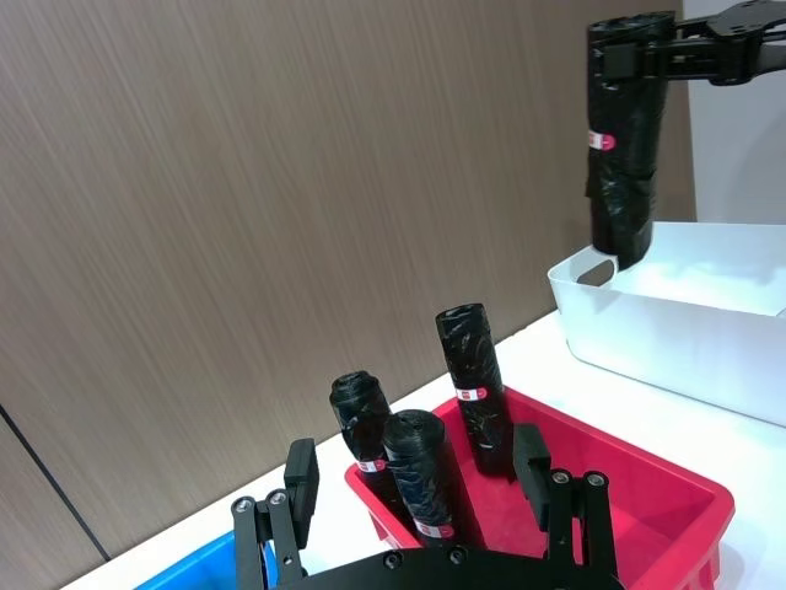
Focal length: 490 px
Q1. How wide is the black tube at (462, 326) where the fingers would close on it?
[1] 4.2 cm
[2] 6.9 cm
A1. [1]

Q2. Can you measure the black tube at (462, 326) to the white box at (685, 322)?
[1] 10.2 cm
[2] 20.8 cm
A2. [2]

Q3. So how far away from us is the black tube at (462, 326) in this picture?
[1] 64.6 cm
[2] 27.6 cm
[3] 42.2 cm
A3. [3]

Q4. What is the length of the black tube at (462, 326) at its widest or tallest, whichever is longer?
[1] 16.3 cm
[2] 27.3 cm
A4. [1]

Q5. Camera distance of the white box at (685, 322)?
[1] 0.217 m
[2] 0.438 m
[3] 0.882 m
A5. [2]

